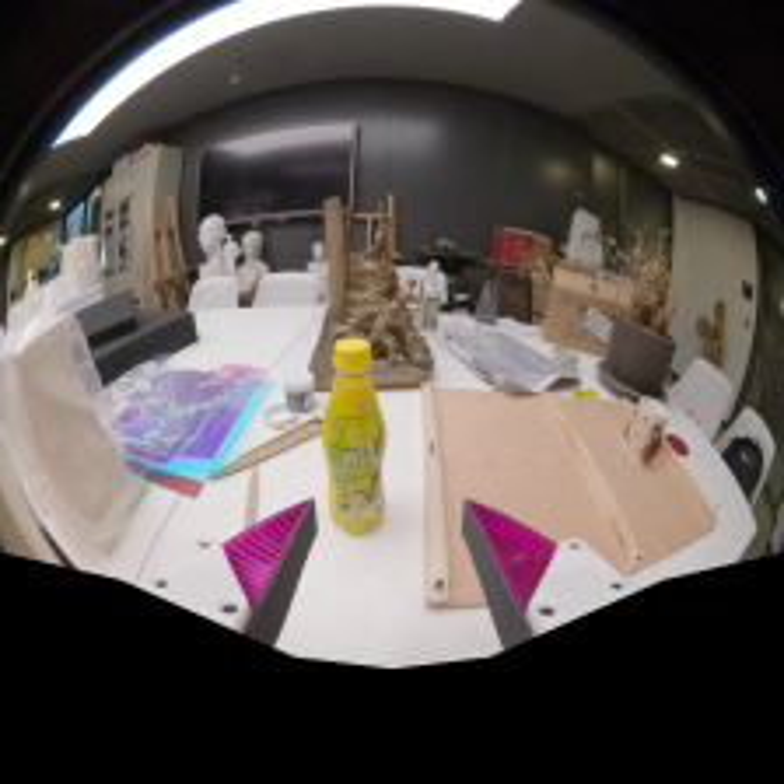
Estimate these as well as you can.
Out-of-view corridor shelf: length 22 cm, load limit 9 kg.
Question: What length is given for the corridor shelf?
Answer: 22 cm

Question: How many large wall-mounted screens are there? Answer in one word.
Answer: One

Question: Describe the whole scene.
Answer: A gripper with two magenta and dark grey fingers reaches over a white table in what looks like an art room. The table holds a drink bottle, a wooden board, papers, a colourful purple and blue sheet and a brown sculpture. Behind it are white chairs, white busts, cardboard boxes and a dark wall with a large screen.

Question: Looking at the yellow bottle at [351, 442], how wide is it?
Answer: 2.1 inches

